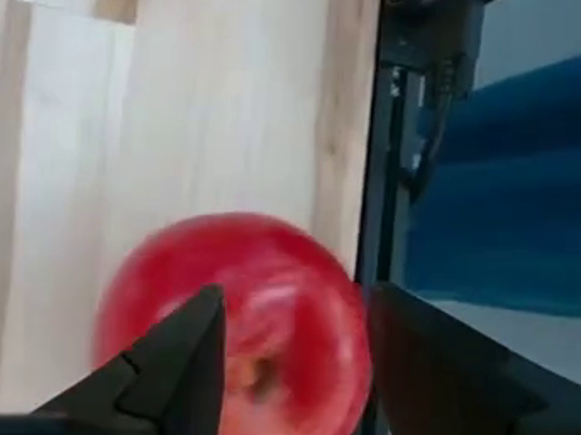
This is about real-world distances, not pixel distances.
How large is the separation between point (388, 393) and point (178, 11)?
0.531ft

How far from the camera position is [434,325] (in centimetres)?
8.6

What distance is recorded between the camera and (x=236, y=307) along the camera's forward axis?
14.1cm

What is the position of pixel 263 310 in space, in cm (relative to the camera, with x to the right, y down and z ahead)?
(-0.7, 2.4, 14.3)

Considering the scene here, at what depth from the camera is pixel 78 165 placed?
0.187 meters

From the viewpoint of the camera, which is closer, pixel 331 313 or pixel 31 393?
pixel 331 313

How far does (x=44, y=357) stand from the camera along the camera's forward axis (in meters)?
0.180

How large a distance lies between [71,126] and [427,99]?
0.435ft

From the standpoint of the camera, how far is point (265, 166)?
212mm

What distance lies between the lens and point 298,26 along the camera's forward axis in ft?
0.721

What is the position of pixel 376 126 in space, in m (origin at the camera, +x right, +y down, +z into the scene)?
(0.035, -0.038, 0.231)

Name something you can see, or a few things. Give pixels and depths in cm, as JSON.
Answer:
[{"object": "red apple", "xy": [241, 347], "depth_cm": 14.1}]

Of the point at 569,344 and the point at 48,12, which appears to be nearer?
the point at 48,12

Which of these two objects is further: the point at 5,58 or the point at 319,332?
the point at 5,58

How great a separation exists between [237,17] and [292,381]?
0.139m

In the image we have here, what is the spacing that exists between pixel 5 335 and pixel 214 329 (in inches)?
4.86

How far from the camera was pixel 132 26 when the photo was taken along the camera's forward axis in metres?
0.195

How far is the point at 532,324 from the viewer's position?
4.161ft
